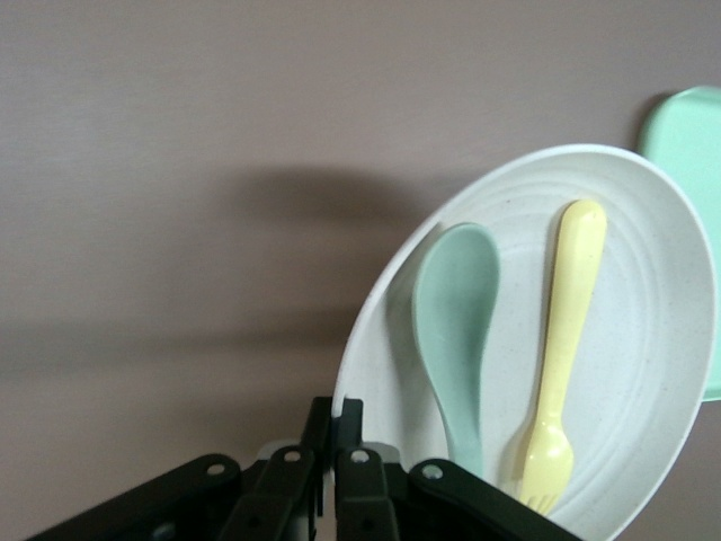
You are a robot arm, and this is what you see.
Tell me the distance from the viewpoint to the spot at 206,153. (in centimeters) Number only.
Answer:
24.8
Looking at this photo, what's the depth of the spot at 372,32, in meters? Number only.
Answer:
0.260
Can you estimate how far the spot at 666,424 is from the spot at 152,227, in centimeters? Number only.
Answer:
29.2
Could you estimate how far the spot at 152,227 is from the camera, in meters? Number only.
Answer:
0.248
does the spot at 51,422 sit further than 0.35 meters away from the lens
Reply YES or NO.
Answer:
NO.
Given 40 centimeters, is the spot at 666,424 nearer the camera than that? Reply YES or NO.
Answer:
YES.
